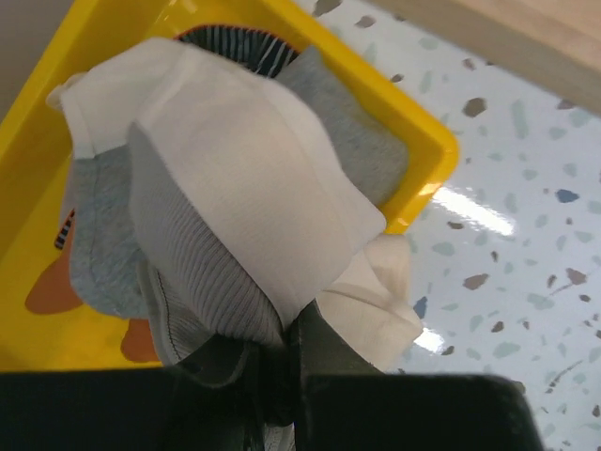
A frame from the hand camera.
The camera sees the surface at (281,376) at a depth of 0.102 m.
From the viewpoint of this photo, the surface at (345,348) is 0.083 m away.
Of the pair the surface at (234,33) and the surface at (491,140), the one farther out is the surface at (491,140).
The photo places the surface at (69,181) at a depth of 0.284 m.
When the surface at (87,302) and the surface at (546,279) are compared by camera distance, the farther is the surface at (546,279).
